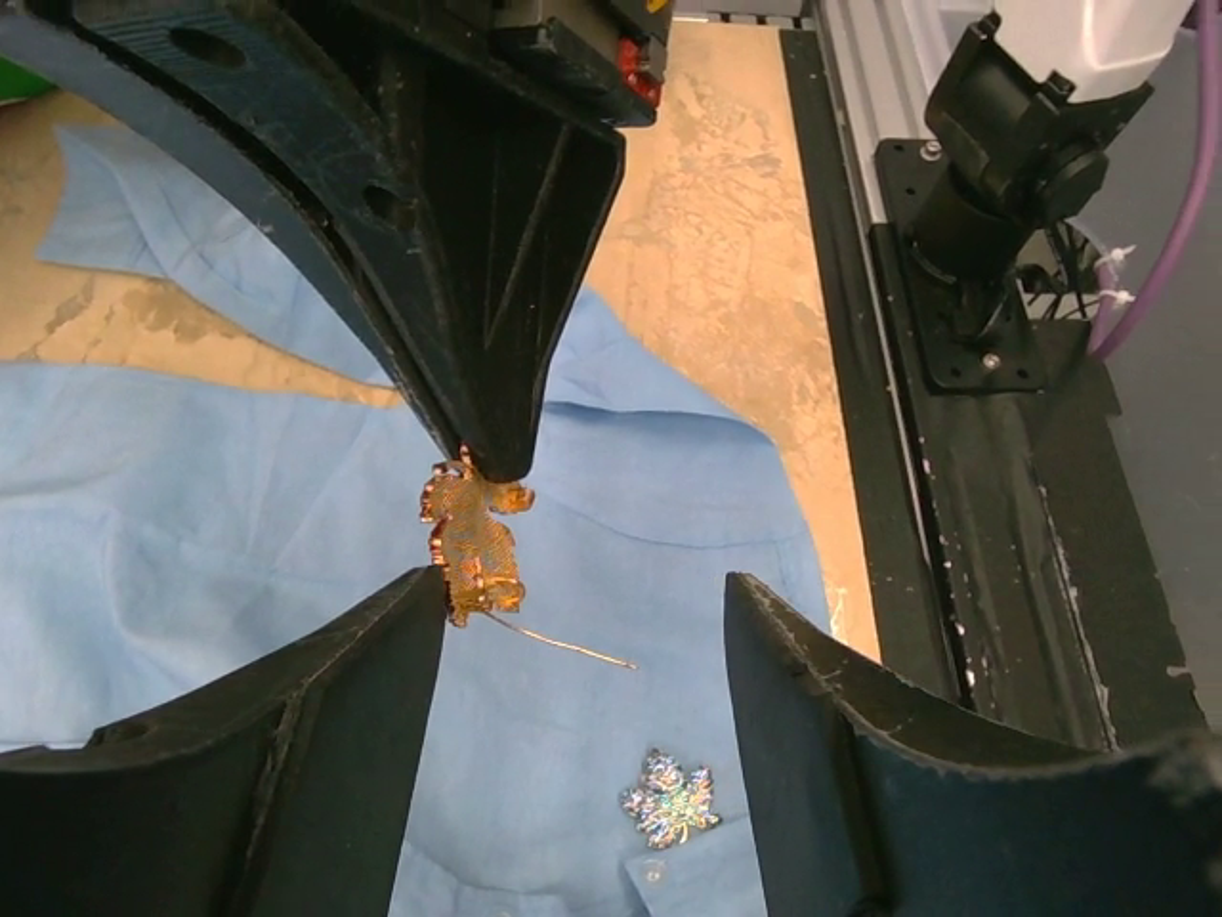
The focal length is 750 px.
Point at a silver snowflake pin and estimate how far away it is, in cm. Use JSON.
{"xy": [669, 803], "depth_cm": 32.2}
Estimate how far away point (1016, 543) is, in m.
0.391
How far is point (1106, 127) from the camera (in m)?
0.346
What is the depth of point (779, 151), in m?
0.514
